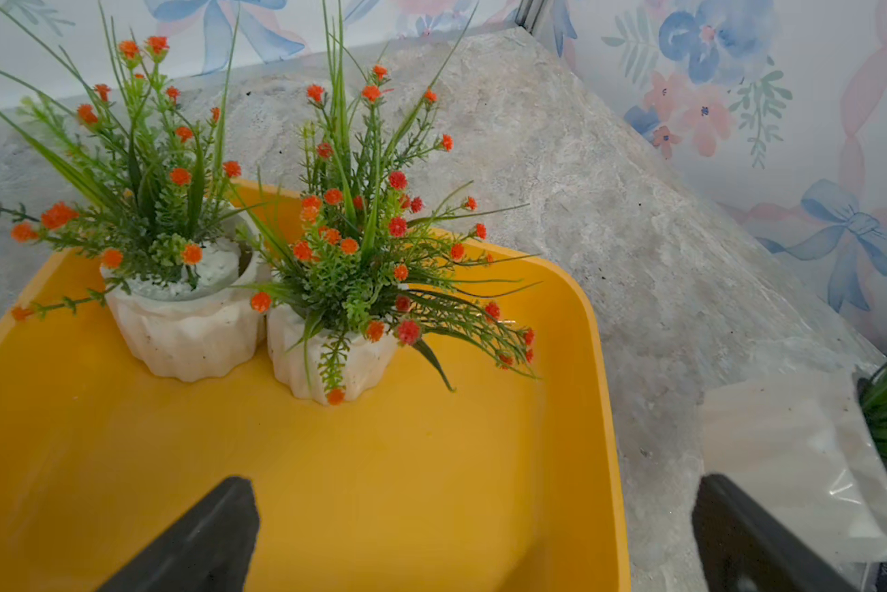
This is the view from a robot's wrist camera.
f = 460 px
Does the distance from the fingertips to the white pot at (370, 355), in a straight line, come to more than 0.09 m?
yes
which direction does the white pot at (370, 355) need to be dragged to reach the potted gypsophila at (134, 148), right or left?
left
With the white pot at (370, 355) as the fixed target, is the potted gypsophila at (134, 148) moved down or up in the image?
down
